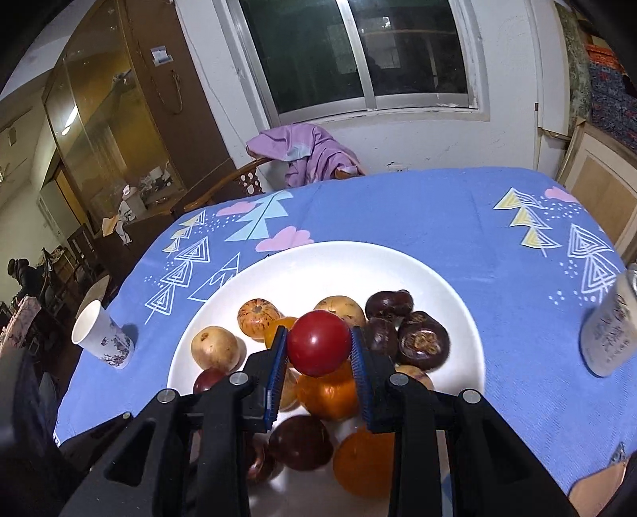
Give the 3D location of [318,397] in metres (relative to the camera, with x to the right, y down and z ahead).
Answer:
(-0.001, 0.076, 0.134)

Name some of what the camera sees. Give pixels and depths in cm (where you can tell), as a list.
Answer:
- plate [398, 262]: 21.2 cm
- wooden chair [238, 179]: 97.2 cm
- glass-fronted cabinet [104, 119]
- blue patterned tablecloth [398, 207]: 31.9 cm

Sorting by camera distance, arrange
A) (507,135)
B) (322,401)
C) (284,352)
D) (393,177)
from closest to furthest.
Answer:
(284,352) < (322,401) < (393,177) < (507,135)

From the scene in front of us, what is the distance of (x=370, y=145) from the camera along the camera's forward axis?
3.453 ft

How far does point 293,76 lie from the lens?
3.211 ft

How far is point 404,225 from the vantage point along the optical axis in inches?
11.49

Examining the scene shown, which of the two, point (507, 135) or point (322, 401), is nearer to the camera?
point (322, 401)

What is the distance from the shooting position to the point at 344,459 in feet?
0.34

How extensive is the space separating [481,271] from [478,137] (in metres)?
1.07

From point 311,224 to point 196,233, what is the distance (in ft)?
0.83

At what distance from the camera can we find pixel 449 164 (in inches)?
39.42

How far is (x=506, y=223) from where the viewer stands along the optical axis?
0.24 meters

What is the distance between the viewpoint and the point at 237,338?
22.4 cm

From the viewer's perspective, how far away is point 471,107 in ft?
2.73

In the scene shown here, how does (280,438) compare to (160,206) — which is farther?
(160,206)

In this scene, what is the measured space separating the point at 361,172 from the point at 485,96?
2.635 ft

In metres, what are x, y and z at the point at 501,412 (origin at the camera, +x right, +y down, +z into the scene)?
(0.135, 0.105, 0.122)

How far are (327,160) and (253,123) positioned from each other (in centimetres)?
61.2
